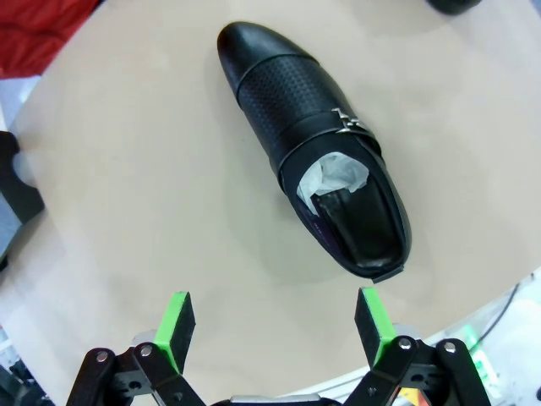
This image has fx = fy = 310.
| point (99, 65) vs point (9, 279) closest | Point (99, 65). |
| point (451, 145) distance from viewpoint | 0.265 metres. |
| line length point (9, 279) to point (470, 204) | 0.809 metres. |
| measured depth of point (470, 204) | 0.271 metres. |
| est. distance point (99, 65) to point (337, 189) | 0.344 metres. |
